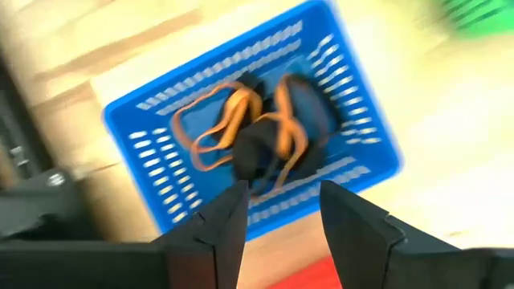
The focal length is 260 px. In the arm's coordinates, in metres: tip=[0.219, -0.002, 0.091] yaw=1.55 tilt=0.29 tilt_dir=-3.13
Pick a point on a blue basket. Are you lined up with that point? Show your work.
Blue basket: at (297, 44)
Spot straight below the gripper: (275, 169)
Offset right in the image ≈ 0.016 m
Offset up in the image ≈ 0.088 m
Image right, in the arm's axes = (cos(yaw), sin(yaw)) = (cos(1.55), sin(1.55)) = (0.021, 1.000)
Image up, in the arm's axes = (-sin(yaw), cos(yaw)) = (-1.000, 0.021)
Move = offset right · image right + offset up · image up = 0.016 · (0.021, 1.000) + 0.088 · (-1.000, 0.021) = (-0.088, 0.018) m
New position = tip + move = (0.219, -0.002) + (-0.088, 0.018) = (0.131, 0.016) m
Distance to move = √((-0.088)² + 0.018²) = 0.090 m
Lined up (within 0.02 m)? 0.090 ≥ 0.02, so no
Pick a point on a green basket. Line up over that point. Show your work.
Green basket: at (480, 17)
Spot straight below the gripper: (275, 169)
Offset right in the image ≈ 0.131 m
Offset up in the image ≈ 0.099 m
Image right, in the arm's axes = (cos(yaw), sin(yaw)) = (cos(1.55), sin(1.55)) = (0.021, 1.000)
Image up, in the arm's axes = (-sin(yaw), cos(yaw)) = (-1.000, 0.021)
Move = offset right · image right + offset up · image up = 0.131 · (0.021, 1.000) + 0.099 · (-1.000, 0.021) = (-0.096, 0.133) m
New position = tip + move = (0.219, -0.002) + (-0.096, 0.133) = (0.123, 0.131) m
Distance to move = √((-0.096)² + 0.133²) = 0.164 m
Lined up before the move (within 0.02 m)? 0.164 ≥ 0.02, so no
